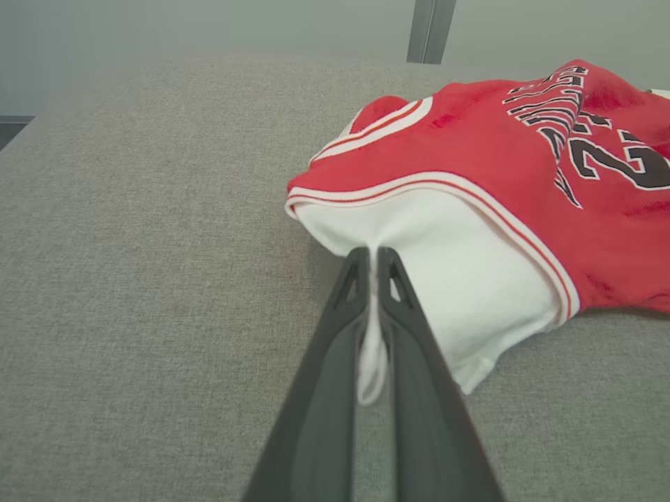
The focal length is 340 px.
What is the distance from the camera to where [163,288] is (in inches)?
7.67

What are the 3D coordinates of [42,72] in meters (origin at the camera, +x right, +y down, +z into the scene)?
(-0.607, -0.371, 0.717)

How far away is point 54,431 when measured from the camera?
15.7cm

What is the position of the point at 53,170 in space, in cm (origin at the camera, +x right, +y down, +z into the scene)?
(-20.7, -6.0, 26.0)

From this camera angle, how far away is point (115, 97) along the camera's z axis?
323 mm

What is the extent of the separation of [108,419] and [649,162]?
0.38 m

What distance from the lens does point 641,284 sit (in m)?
0.18

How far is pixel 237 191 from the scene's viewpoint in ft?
0.78

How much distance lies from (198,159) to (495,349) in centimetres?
23.3

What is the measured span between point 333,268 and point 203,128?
0.567ft

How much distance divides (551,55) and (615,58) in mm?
138

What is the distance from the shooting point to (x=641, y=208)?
0.708 feet

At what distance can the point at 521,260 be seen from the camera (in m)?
0.14

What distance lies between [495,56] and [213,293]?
72.7 cm

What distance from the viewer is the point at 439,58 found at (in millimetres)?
658

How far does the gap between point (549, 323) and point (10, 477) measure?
0.24 metres

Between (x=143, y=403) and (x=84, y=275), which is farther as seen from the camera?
(x=84, y=275)

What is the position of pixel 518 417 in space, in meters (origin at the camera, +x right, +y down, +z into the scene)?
(0.089, 0.081, 0.160)

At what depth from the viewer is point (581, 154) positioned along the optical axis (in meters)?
0.24

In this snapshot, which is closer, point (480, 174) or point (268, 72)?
point (480, 174)

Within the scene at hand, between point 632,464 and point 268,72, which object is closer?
point 632,464

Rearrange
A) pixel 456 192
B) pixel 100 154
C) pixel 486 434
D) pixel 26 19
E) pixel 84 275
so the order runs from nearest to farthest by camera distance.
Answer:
pixel 456 192, pixel 486 434, pixel 84 275, pixel 100 154, pixel 26 19

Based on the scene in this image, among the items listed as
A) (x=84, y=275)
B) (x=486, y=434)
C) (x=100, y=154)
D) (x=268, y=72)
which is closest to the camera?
(x=486, y=434)
